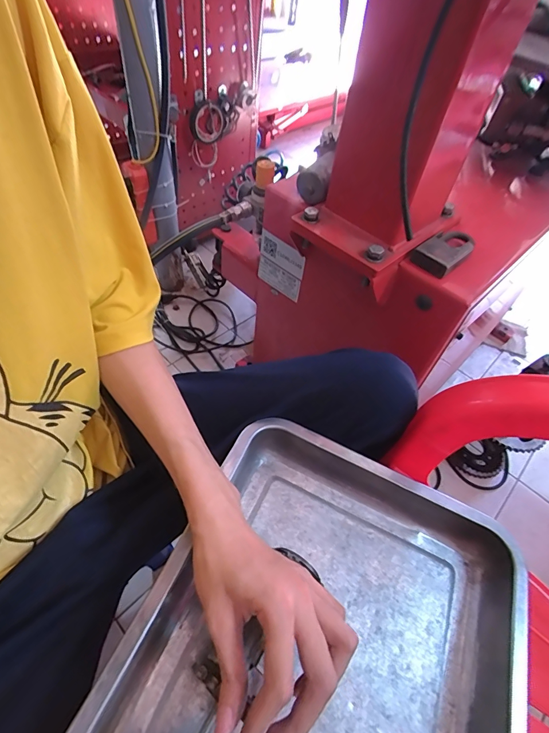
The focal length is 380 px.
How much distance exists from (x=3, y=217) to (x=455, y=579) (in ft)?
1.552

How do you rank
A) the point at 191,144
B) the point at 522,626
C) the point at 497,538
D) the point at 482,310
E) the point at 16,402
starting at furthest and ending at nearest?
the point at 482,310, the point at 191,144, the point at 497,538, the point at 522,626, the point at 16,402

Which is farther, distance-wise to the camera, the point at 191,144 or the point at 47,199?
the point at 191,144

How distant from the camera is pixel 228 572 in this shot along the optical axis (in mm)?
258

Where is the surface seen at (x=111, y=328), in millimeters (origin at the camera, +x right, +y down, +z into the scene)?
(-147, -34, 340)

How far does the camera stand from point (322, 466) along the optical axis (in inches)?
15.87

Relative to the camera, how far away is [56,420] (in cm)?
31.0

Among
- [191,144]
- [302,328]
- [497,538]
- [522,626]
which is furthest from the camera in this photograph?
[191,144]

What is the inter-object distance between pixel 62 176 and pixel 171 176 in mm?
812

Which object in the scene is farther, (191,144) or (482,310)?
(482,310)

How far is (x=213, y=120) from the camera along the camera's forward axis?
1028 millimetres

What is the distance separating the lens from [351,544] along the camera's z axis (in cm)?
37.4

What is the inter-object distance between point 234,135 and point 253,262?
67.0cm

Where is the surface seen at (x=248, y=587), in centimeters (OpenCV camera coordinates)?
(-1.7, 14.4, 24.6)

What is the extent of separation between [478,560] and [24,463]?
422 millimetres

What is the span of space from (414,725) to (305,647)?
15.2 cm

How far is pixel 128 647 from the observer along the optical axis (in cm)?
26.6

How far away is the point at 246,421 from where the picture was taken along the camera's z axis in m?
0.423

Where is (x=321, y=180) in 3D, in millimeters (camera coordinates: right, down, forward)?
(65, -257, 523)

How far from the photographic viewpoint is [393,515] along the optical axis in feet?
1.290

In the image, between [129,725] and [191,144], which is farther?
[191,144]

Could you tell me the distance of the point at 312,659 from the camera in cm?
23.7

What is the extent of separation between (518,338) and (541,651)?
3.424ft
